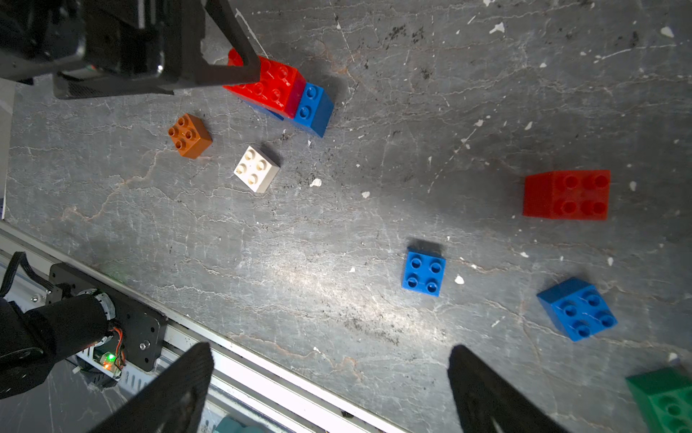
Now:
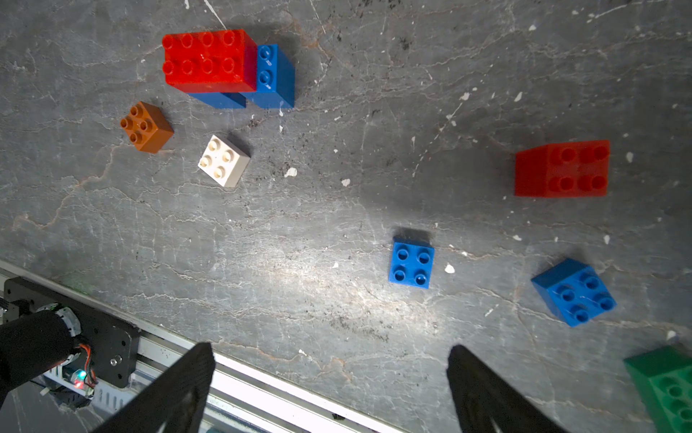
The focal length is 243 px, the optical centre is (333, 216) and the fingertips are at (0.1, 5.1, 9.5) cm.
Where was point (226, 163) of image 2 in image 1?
[259, 172]
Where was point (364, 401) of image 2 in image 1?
[373, 401]
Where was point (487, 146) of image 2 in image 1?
[498, 169]
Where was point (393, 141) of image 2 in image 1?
[411, 160]
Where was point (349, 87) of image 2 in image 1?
[373, 110]
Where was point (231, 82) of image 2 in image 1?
[273, 107]
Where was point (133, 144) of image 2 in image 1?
[177, 150]
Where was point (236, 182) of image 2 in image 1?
[266, 188]
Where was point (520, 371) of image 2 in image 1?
[524, 382]
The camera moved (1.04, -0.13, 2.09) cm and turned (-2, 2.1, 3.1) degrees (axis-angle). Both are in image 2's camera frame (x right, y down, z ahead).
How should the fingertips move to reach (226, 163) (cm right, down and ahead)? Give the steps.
Match in image 1: (259, 172)
Lens distortion: small
Corrected for the turn = (259, 172) rotated by (2, -2.1, -3.1) degrees = (246, 167)
Parallax in x = 246 - 226 = 20 px
Pixels from centre = 246 - 333 = -87 px
Depth = (focal length * move right - pixels from centre * move ahead) / parallax = (243 * 1.04 - (-87) * 2.09) / 20 = (252.72 - (-181.83)) / 20 = 434.55 / 20 = 21.7 cm
Right of the camera ~ -9.6 cm
Down from the camera ~ -4.4 cm
Offset = (right, down, depth) - fingertips = (-9.6, -4.4, 21.7) - (0.1, 5.1, 9.5) = (-9.7, -9.5, 12.2) cm
Would closing now pinch that exact spot? no
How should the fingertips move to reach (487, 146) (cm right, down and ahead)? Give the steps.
Match in image 1: (498, 169)
Lens distortion: small
Corrected for the turn = (498, 169) rotated by (2, -2.1, -3.1) degrees = (484, 153)
Parallax in y = 153 - 146 = 7 px, too small to triangulate
Depth by eye ~ 19.1 cm
Right of the camera ~ 12.1 cm
Down from the camera ~ -5.2 cm
Offset = (right, down, depth) - fingertips = (12.1, -5.2, 19.1) - (0.1, 5.1, 9.5) = (12.0, -10.3, 9.6) cm
Would closing now pinch that exact spot? no
